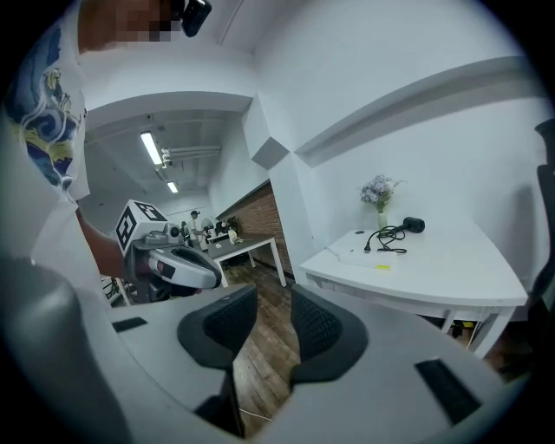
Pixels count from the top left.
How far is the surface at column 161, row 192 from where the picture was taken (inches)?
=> 181.7 in from the camera.
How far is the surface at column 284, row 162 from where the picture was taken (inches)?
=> 47.0 in from the camera.
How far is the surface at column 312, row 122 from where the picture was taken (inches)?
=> 33.5 in from the camera.
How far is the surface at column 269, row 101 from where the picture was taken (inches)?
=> 39.6 in from the camera.
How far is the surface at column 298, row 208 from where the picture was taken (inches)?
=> 46.4 in from the camera.
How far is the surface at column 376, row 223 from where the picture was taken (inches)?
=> 31.9 in from the camera.
